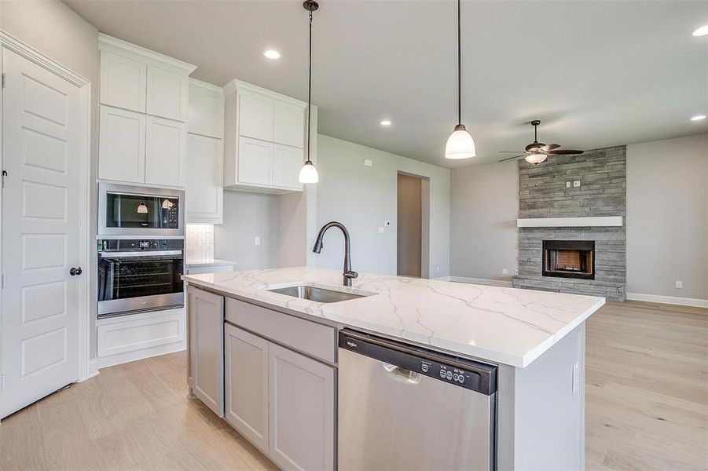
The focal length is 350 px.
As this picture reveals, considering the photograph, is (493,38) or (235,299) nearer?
(235,299)

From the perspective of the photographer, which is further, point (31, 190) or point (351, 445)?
point (31, 190)

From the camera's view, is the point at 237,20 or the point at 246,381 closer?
the point at 246,381

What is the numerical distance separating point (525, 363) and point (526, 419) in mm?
247

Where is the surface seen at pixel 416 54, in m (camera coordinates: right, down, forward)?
(0.56, -1.62, 3.18)

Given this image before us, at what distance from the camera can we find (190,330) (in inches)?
95.0

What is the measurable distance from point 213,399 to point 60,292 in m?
1.50

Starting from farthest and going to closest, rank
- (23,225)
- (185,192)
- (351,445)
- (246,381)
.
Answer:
(185,192)
(23,225)
(246,381)
(351,445)

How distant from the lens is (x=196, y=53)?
10.5 ft

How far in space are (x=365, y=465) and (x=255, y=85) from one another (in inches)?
147

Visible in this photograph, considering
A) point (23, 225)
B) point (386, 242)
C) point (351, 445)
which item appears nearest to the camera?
point (351, 445)

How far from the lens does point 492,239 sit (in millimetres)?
7875

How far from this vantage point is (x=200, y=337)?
7.51 ft

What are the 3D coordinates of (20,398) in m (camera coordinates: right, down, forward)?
(-2.17, 1.06, 2.31)

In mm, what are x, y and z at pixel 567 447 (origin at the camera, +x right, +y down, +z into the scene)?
(838, 831, 1392)

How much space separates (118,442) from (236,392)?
0.75 m

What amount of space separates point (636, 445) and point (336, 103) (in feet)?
13.4

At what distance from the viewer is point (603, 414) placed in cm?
235

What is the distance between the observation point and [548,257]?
7145mm

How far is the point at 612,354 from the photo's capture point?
3.48 m

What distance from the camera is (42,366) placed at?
2.46 metres

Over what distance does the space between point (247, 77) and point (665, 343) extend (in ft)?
17.3

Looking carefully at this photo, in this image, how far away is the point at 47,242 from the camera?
2506 mm
